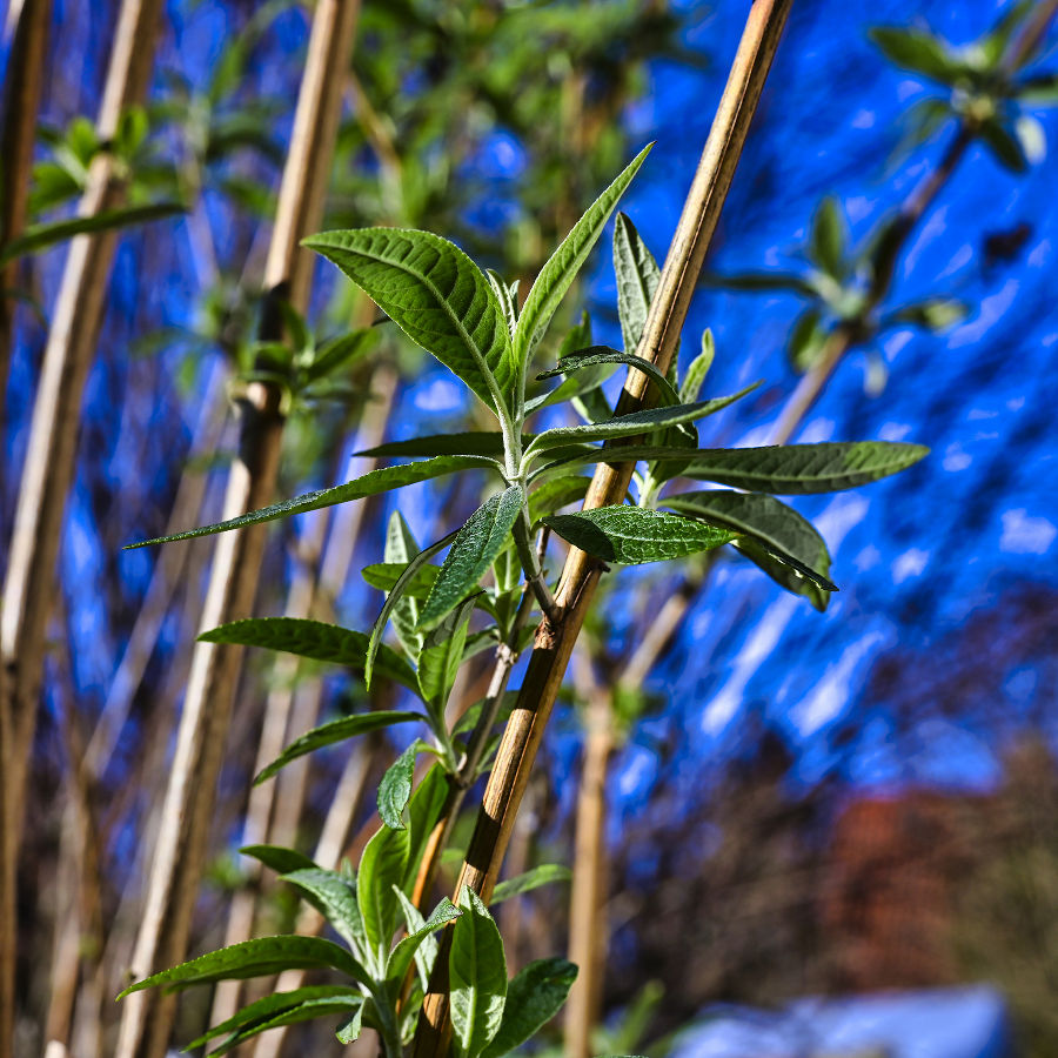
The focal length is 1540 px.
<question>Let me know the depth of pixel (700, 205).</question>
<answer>About 32.7 centimetres</answer>
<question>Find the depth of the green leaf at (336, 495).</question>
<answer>About 29.1 centimetres</answer>
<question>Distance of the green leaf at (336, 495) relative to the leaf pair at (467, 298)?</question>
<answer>About 5.0 centimetres</answer>
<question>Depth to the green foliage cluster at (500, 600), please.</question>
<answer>About 33.7 centimetres</answer>
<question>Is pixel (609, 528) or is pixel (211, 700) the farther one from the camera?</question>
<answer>Pixel (211, 700)</answer>
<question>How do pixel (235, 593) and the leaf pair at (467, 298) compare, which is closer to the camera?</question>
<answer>The leaf pair at (467, 298)</answer>
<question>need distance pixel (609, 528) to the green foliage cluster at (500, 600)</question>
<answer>About 4.7 centimetres</answer>
